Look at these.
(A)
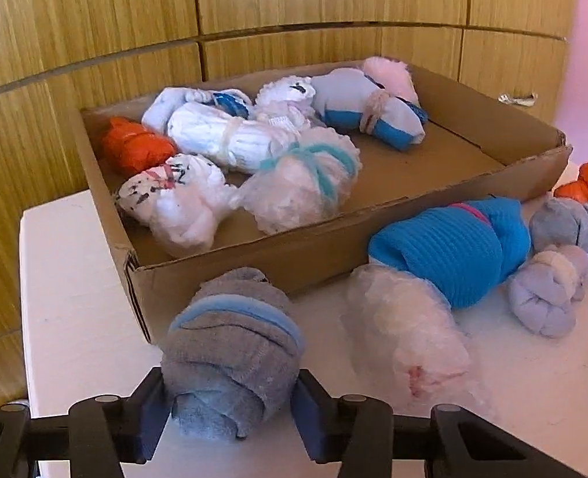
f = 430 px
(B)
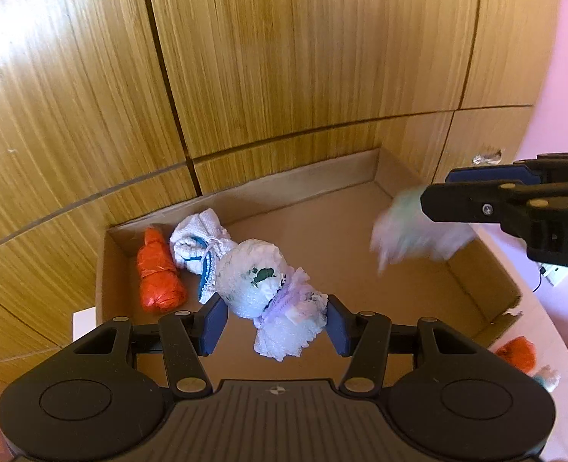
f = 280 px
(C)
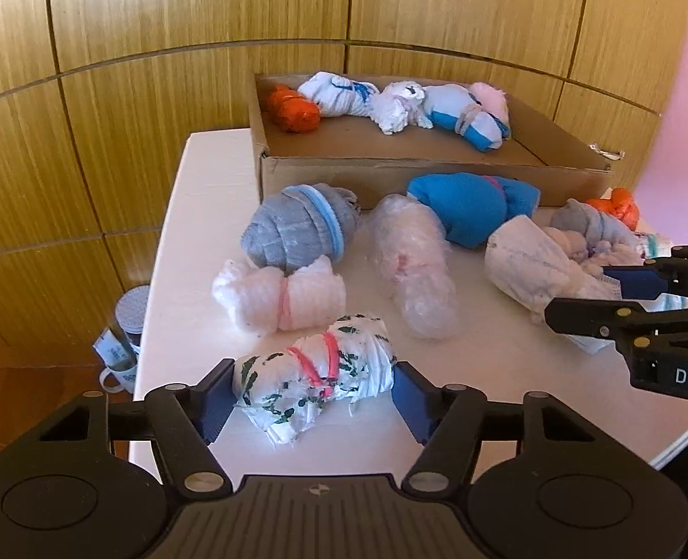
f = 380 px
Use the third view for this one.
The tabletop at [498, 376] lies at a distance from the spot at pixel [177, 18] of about 408 millimetres.
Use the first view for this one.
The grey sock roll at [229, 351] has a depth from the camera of 117 millimetres.
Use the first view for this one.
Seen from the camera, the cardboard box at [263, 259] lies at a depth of 171 millimetres.
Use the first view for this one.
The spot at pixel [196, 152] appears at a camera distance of 283 millimetres.
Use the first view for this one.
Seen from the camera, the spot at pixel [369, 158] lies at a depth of 320 millimetres.
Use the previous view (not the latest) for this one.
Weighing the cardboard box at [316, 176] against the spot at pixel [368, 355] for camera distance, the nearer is the spot at pixel [368, 355].
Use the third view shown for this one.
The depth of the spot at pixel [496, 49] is 382 millimetres.
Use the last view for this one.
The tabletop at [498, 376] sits 177 millimetres from the camera.
